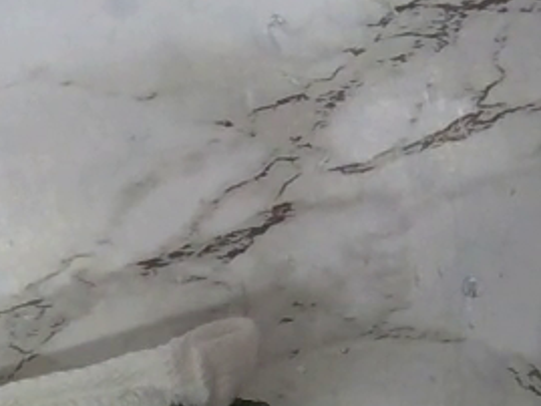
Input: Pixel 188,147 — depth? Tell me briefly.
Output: Pixel 188,147 lies at roughly 163 mm from the camera.
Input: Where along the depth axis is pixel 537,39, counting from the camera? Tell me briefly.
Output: From the lens, pixel 537,39 is about 164 mm away.
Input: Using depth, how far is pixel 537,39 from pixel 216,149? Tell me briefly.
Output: The vector from pixel 537,39 to pixel 216,149 has a length of 62 mm.
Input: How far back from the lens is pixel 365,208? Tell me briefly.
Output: In camera coordinates, pixel 365,208 has a depth of 164 mm.
